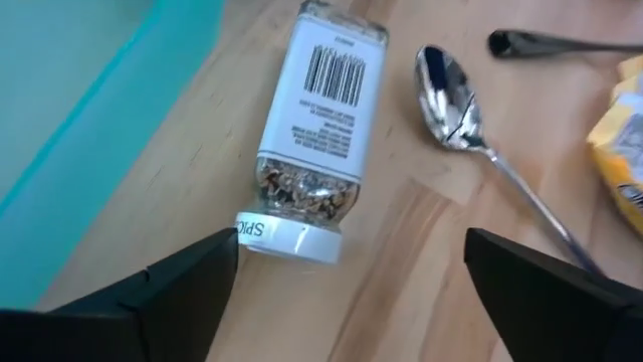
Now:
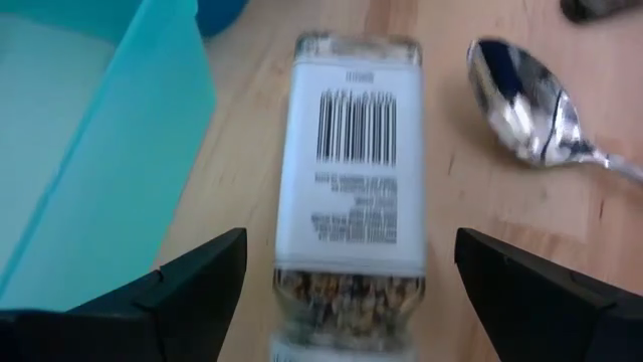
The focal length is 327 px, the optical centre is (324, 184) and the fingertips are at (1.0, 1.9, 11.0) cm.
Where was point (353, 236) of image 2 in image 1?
[318, 146]
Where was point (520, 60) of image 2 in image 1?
[449, 66]
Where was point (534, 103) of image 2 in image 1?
[452, 101]
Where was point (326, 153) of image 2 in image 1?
[310, 87]
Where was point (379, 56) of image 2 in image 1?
[359, 31]
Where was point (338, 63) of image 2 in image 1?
[330, 27]
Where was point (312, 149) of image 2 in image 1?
[301, 82]
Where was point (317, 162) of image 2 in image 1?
[303, 91]
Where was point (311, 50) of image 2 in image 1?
[313, 12]
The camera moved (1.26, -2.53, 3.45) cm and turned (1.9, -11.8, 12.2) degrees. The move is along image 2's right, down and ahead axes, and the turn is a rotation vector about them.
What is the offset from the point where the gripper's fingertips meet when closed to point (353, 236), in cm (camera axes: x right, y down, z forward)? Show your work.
Same point in image 1: (318, 146)
Lens distortion: small
Corrected for the turn = (318, 146) rotated by (-1.9, 11.8, -12.2) degrees = (379, 151)
Parallax in y = 151 - 236 = -85 px
Pixels from centre = 151 - 184 = -33 px
Depth = (focal length · move down - pixels from centre · move ahead) / parallax = (327 · (-2.53) - (-33) · 3.45) / (-85) = (-827.31 - (-113.85)) / (-85) = -713.46 / (-85) = 8.4 cm
Right of the camera = (x - centre x) · depth / focal length = (353 - 324) · 8.4 / 327 = 0.7 cm
Down from the camera = (y - centre y) · depth / focal length = (236 - 184) · 8.4 / 327 = 1.3 cm
Offset = (right, down, depth) - fingertips = (0.7, 1.3, 8.4) - (1.0, 1.9, 11.0) = (-0.3, -0.6, -2.6) cm
Is that point where the fingertips would close? maybe
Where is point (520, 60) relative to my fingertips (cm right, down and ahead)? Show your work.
Same point in image 1: (449, 66)
Lens distortion: small
Corrected for the turn = (449, 66) rotated by (-1.9, 11.8, -12.2) degrees = (500, 34)
Parallax in y = 34 - 60 = -26 px
Pixels from centre = 34 - 184 = -150 px
Depth = (focal length · move down - pixels from centre · move ahead) / parallax = (327 · (-2.53) - (-150) · 3.45) / (-26) = (-827.31 - (-517.5)) / (-26) = -309.81 / (-26) = 11.9 cm
Right of the camera ≈ 7.3 cm
Down from the camera ≈ -4.6 cm
Offset = (right, down, depth) - fingertips = (7.3, -4.6, 11.9) - (1.0, 1.9, 11.0) = (6.3, -6.5, 0.9) cm
Is that point where the fingertips would close? no
